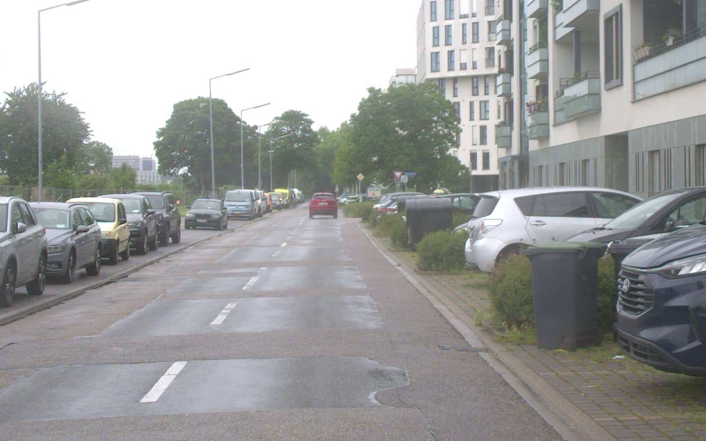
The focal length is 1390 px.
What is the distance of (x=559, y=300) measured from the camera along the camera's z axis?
45.0 feet

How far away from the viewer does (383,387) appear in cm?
1103

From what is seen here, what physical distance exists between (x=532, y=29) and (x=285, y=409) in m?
62.9

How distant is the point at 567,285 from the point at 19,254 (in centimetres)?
932

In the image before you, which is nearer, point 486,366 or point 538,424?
point 538,424

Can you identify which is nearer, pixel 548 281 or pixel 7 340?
pixel 548 281

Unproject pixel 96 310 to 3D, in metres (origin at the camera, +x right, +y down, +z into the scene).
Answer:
(-3.78, 1.32, 20.54)

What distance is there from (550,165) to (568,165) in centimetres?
523

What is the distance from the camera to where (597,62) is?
59.9 metres

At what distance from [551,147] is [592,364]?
169ft

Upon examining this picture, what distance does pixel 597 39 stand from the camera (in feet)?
192

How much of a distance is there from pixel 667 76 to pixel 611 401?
3224 centimetres

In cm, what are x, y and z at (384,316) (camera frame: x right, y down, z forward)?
(40, 123, 1796)

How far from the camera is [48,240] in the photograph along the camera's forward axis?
22248 millimetres

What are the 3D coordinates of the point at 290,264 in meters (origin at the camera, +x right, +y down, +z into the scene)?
(-1.45, 1.00, 31.98)

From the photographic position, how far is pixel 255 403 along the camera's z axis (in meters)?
10.4

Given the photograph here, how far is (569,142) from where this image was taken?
2333 inches

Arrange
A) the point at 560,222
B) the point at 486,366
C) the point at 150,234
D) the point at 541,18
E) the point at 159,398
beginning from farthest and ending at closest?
the point at 541,18 → the point at 150,234 → the point at 560,222 → the point at 486,366 → the point at 159,398

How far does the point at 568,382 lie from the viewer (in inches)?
463

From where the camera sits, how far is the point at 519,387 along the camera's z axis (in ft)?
38.5

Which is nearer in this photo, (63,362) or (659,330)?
(659,330)

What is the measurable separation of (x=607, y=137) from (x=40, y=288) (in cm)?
3188

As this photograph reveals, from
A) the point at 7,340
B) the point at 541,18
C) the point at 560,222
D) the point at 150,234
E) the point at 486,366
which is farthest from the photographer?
the point at 541,18
